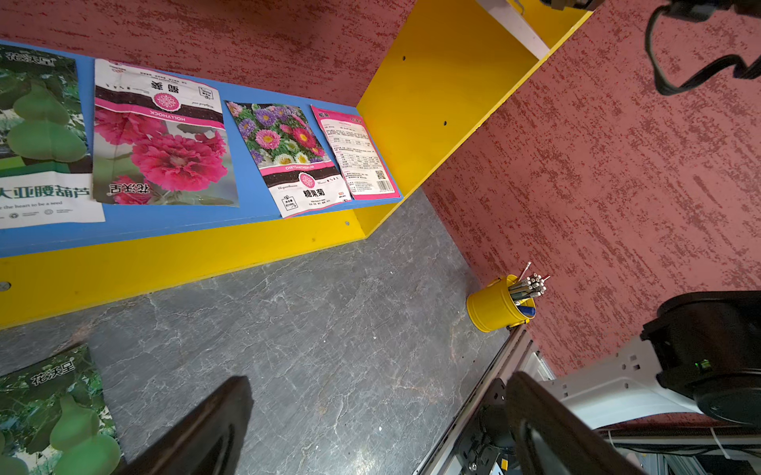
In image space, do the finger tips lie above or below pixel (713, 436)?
above

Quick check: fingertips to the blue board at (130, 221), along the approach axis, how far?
0.147 meters

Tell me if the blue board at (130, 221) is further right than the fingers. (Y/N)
N

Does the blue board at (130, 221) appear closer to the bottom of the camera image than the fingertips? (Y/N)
N

